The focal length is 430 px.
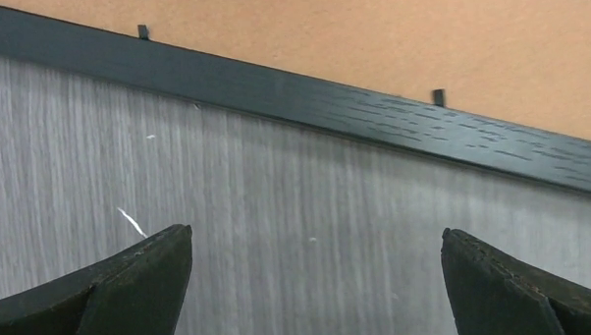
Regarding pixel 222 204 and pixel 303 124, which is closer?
pixel 303 124

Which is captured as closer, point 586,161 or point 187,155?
point 586,161

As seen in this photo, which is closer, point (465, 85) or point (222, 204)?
point (465, 85)

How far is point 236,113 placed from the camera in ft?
0.612

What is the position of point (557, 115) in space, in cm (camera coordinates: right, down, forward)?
(9.6, -1.9, 15.0)

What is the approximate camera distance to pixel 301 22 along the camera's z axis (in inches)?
6.49

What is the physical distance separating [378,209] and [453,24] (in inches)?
3.06

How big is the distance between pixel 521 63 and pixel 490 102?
0.019m

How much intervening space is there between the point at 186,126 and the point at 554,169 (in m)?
0.149

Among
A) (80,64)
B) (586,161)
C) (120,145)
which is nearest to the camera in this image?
(586,161)

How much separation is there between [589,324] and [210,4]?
161mm

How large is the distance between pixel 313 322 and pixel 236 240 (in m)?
0.049

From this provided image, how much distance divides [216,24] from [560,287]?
146 mm

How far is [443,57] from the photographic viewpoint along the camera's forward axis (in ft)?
0.517

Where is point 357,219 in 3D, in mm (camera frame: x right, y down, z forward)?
(27, 22, 177)

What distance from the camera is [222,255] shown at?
0.615ft

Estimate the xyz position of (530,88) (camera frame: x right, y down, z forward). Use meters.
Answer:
(0.087, -0.029, 0.152)

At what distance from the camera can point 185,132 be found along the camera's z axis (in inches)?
7.51

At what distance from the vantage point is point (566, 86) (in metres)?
0.151

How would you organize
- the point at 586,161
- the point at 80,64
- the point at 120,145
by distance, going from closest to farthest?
the point at 586,161 < the point at 80,64 < the point at 120,145

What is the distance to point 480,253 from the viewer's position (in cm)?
11.2

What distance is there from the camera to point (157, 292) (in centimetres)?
12.0

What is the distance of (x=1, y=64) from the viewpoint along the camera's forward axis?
0.206m
